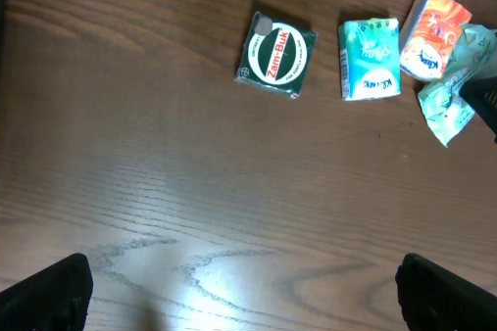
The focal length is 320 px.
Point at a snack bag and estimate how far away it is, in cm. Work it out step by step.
Location: (438, 16)
Opposite edges: (405, 23), (453, 46)
Apparent span = sqrt((453 - 405)^2 + (46 - 23)^2) = 53 px
Actual span: about 5.3 cm
Distance = focal length * actual span / apparent span = 320 * 5.3 / 53 = 32.0 cm
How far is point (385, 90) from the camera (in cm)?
30.6
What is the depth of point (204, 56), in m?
0.310
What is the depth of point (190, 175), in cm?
32.5
